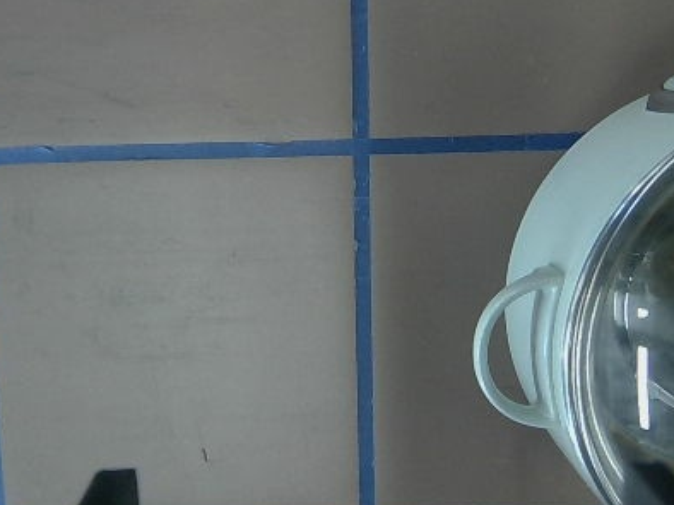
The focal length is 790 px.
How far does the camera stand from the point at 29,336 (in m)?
0.50

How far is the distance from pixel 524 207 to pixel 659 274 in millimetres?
83

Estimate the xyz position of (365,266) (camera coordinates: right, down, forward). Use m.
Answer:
(0.017, 0.008, 0.486)

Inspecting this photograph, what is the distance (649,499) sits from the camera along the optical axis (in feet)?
0.45

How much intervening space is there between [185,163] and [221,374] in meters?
0.13

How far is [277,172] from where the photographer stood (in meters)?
0.47

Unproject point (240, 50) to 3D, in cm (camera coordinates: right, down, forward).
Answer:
(-5.7, -11.9, 46.0)

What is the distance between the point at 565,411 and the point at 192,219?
0.24 m

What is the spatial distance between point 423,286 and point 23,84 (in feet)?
0.89

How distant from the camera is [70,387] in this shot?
505 millimetres

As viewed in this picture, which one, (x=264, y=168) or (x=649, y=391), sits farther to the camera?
(x=264, y=168)

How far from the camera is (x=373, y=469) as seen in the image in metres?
0.51

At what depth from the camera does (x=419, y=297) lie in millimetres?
490

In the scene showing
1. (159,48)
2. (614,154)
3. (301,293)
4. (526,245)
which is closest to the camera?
(614,154)

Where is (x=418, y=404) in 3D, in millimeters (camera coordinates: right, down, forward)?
(51, 95, 504)

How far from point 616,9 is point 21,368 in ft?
1.39

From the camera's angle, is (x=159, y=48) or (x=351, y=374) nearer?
(x=159, y=48)

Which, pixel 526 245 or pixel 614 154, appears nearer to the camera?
pixel 614 154

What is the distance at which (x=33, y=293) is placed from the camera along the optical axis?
1.615ft

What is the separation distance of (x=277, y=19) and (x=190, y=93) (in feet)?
0.22

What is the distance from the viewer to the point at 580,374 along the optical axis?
355 millimetres

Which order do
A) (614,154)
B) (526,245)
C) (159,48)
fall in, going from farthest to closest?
(159,48)
(526,245)
(614,154)

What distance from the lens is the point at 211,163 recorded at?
0.47 metres
